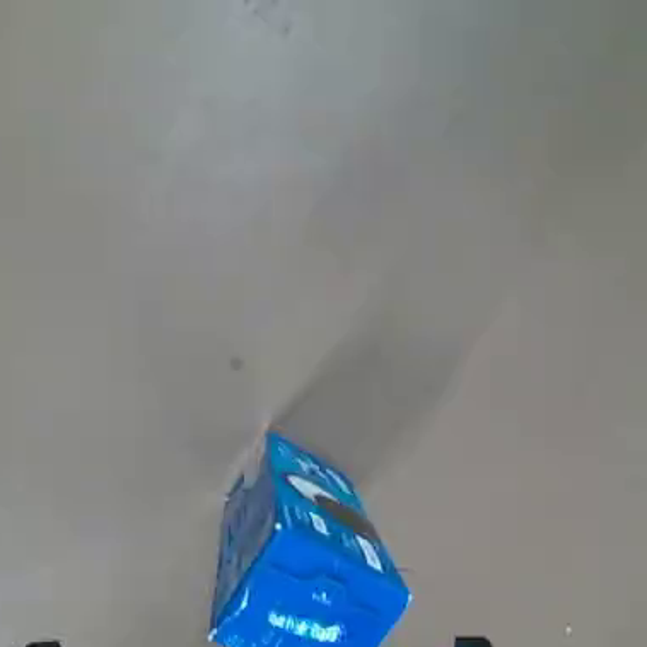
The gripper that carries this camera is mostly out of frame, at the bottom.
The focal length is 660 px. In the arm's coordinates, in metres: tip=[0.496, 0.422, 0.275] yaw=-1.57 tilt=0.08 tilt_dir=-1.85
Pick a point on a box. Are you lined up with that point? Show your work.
Box: pixel (311, 593)
Spot straight below the gripper: (258, 491)
Offset right in the image ≈ 0.018 m
Offset up in the image ≈ -0.025 m
Image right, in the arm's axes = (cos(yaw), sin(yaw)) = (cos(-1.57), sin(-1.57)) = (0.001, -1.000)
Image up, in the arm's axes = (-sin(yaw), cos(yaw)) = (1.000, 0.001)
Move = offset right * image right + offset up * image up = 0.018 * (0.001, -1.000) + (-0.025) * (1.000, 0.001) = (-0.025, -0.018) m
New position = tip + move = (0.496, 0.422) + (-0.025, -0.018) = (0.471, 0.404) m
Distance to move = sqrt((-0.025)^2 + (-0.018)^2) = 0.031 m
Lined up (within 0.02 m)? 0.031 >= 0.02, so no
